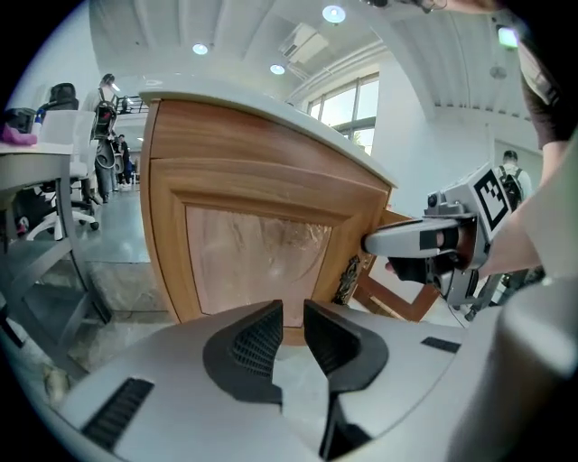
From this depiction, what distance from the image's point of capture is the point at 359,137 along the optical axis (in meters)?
2.99

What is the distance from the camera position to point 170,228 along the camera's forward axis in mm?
141

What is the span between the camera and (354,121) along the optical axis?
9.716 feet

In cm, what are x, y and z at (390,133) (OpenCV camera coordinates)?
(208.3, -207.8, 209.7)

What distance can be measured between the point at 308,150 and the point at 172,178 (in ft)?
0.64

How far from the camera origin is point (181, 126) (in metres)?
0.11

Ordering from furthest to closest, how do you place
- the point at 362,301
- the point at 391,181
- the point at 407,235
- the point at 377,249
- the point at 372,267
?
the point at 362,301
the point at 372,267
the point at 391,181
the point at 377,249
the point at 407,235

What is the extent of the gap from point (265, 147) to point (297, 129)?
0.06 metres

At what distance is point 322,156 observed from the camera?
0.22 meters

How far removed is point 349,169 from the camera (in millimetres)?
258

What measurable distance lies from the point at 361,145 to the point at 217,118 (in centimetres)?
405.8

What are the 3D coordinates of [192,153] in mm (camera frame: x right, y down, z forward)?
(-121, -97, 134)

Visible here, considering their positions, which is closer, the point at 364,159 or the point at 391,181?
the point at 364,159

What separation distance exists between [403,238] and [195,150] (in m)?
0.26

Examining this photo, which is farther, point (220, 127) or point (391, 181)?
point (391, 181)

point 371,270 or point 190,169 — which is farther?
point 371,270

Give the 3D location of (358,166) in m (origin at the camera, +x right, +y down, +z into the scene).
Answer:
(0.149, -0.146, 0.267)

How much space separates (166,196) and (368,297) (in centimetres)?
111.9

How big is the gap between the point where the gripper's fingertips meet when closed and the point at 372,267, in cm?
42.7

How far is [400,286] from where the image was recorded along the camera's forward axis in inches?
13.61

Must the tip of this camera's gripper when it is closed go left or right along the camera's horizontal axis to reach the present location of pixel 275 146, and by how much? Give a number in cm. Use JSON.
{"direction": "left", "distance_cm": 2.9}

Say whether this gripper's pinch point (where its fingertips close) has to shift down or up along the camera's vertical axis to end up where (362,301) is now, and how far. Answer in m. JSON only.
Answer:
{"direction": "down", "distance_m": 0.457}

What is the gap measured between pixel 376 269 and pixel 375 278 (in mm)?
33

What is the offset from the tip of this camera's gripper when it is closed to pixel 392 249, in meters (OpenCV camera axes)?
(0.099, -0.035, 0.014)

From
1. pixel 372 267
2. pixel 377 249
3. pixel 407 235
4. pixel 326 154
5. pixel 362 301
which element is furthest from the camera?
pixel 362 301

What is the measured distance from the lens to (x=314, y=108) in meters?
4.36

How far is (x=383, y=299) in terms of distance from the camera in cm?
38.3
